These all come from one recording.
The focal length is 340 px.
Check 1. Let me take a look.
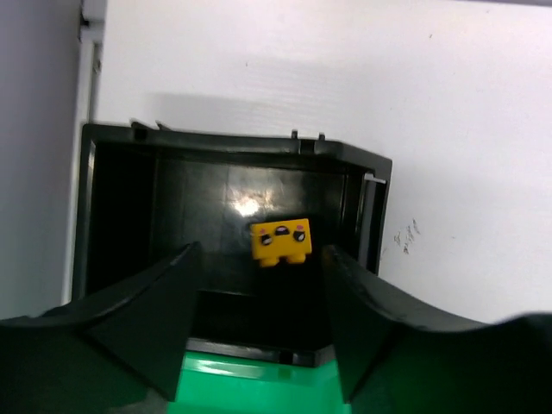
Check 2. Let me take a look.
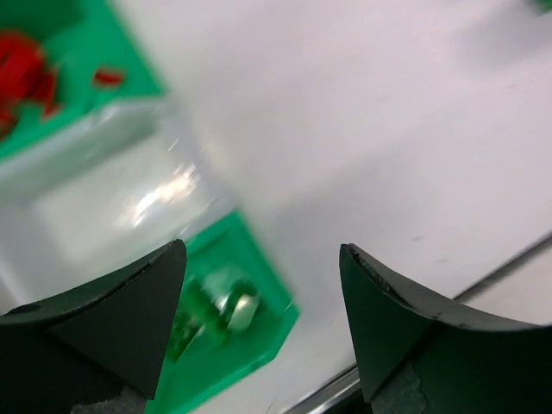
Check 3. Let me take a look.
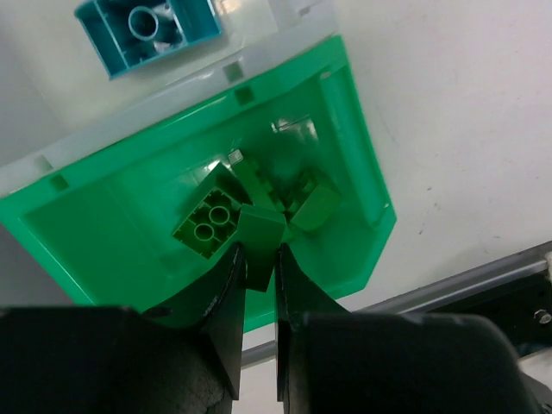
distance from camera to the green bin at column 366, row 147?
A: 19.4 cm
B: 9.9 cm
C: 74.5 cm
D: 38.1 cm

A

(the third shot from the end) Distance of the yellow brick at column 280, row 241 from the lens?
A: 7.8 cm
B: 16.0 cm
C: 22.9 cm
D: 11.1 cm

C

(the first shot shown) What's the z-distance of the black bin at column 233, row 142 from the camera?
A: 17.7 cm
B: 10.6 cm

A

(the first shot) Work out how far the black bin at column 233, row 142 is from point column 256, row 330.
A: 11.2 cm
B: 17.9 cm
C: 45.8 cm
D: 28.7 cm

A

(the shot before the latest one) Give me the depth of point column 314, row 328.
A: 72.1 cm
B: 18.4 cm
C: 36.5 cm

C

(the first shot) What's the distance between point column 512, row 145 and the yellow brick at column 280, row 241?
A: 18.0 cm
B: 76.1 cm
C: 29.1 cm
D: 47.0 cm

A

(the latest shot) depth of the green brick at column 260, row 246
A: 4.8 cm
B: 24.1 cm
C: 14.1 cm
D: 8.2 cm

C

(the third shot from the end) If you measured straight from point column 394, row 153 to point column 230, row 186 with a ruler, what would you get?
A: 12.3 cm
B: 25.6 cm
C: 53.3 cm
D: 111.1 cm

A

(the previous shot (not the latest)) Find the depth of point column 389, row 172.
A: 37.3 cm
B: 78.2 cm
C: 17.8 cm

A

